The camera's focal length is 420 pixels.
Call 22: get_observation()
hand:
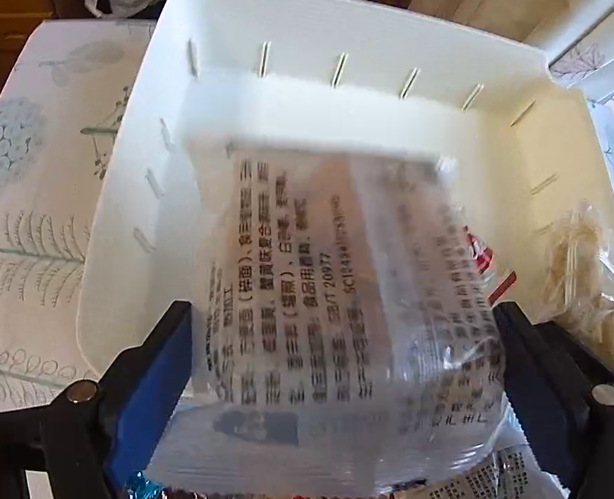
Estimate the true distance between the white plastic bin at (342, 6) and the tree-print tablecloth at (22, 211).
0.268m
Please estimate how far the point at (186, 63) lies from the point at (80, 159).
0.106m
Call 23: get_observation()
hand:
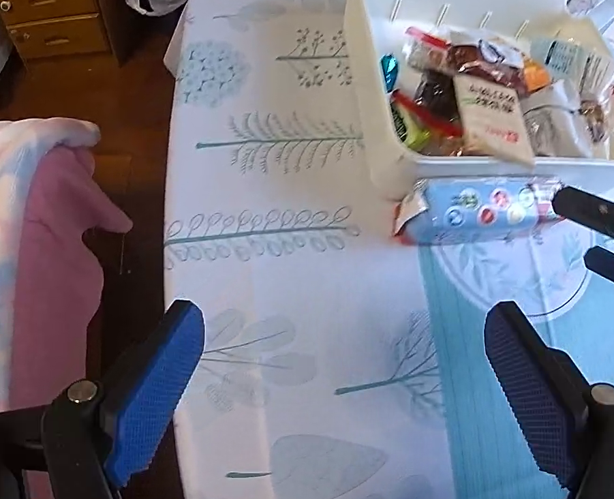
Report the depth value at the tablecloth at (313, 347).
0.308m
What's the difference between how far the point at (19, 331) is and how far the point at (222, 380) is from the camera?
0.114m
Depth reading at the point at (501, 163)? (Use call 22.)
0.333m
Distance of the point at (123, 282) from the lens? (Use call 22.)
0.205m
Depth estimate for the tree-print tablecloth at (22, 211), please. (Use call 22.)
0.253m
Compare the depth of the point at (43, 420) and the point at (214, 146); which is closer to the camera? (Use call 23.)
the point at (43, 420)
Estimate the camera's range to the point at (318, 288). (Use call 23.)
0.322m
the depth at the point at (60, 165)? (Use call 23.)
0.493m
